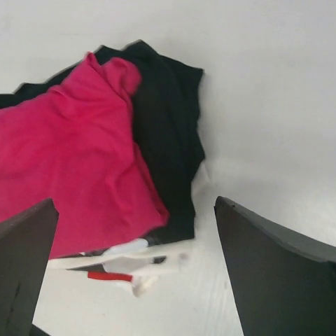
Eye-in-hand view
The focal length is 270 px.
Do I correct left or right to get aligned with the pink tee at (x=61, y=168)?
left

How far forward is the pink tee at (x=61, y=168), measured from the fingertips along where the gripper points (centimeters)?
roughly 10.5 cm

